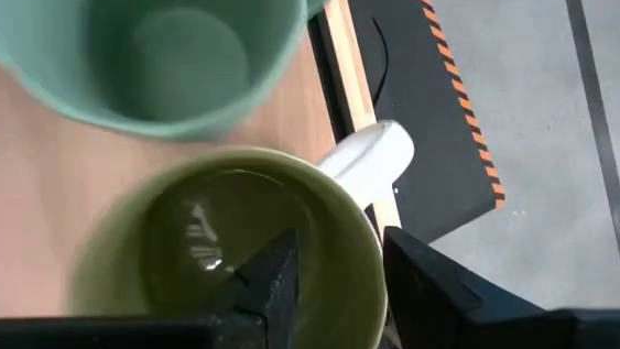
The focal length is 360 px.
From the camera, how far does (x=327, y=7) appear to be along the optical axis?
241 millimetres

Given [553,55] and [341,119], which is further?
[553,55]

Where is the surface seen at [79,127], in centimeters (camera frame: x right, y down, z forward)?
(-11.5, -2.4, 17.7)

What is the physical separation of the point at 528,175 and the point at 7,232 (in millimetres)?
1416

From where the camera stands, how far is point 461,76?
120.8cm

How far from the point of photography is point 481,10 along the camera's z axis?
1.23 meters

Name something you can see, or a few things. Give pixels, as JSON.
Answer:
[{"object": "olive-green mug", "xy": [228, 270]}]

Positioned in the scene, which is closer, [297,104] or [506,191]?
[297,104]

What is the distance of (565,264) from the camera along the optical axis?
1276mm

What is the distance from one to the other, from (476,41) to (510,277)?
827 millimetres

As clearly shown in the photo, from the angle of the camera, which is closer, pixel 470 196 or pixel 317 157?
pixel 317 157

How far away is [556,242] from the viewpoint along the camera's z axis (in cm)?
126.9

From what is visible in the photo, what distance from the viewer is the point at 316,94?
0.20 metres

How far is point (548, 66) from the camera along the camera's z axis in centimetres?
128.2

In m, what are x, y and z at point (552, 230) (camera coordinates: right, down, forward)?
(0.869, 0.202, 1.266)

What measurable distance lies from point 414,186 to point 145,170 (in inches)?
40.66

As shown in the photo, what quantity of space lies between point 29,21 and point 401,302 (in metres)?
0.13

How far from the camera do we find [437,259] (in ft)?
0.27
